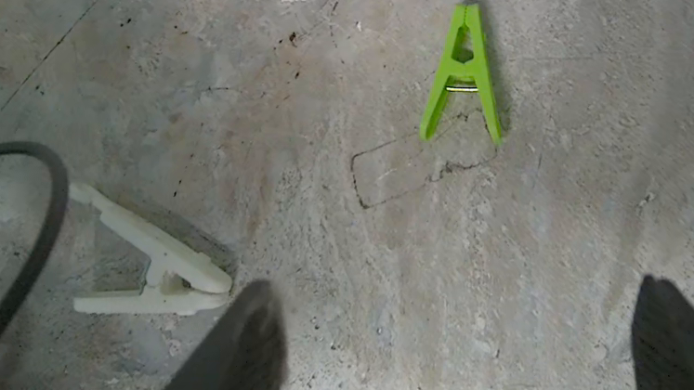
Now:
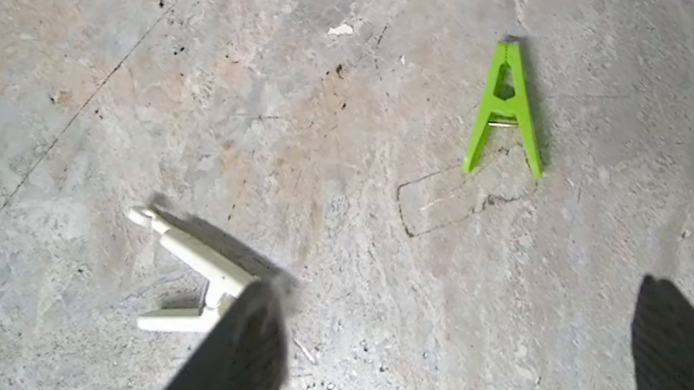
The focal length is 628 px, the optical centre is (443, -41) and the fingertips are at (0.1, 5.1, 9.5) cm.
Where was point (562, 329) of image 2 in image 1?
[522, 299]
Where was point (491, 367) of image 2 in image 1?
[447, 341]
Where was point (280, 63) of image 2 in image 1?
[231, 32]
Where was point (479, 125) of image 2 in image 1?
[437, 91]
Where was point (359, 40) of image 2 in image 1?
[313, 7]
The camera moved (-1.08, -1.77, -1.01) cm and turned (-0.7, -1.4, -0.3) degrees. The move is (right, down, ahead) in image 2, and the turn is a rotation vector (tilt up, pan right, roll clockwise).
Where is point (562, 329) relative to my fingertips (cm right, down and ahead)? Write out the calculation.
In image 1: (522, 299)
Lens distortion: small, but non-square pixels can throw off triangulation
Estimated depth ≈ 22.3 cm
Right of the camera ≈ 4.2 cm
Down from the camera ≈ 12.3 cm
Offset = (right, down, depth) − fingertips = (4.2, 12.3, 22.3) − (0.1, 5.1, 9.5) = (4.1, 7.2, 12.8) cm
If I closed now, would that point be between the fingertips? no
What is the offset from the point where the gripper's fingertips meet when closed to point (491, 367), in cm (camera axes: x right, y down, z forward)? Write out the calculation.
In image 1: (447, 341)
Lens distortion: small, but non-square pixels can throw off triangulation
Estimated depth ≈ 22.4 cm
Right of the camera ≈ 1.7 cm
Down from the camera ≈ 13.6 cm
Offset = (right, down, depth) − fingertips = (1.7, 13.6, 22.4) − (0.1, 5.1, 9.5) = (1.6, 8.5, 12.9) cm
If I closed now, would that point be between the fingertips? no
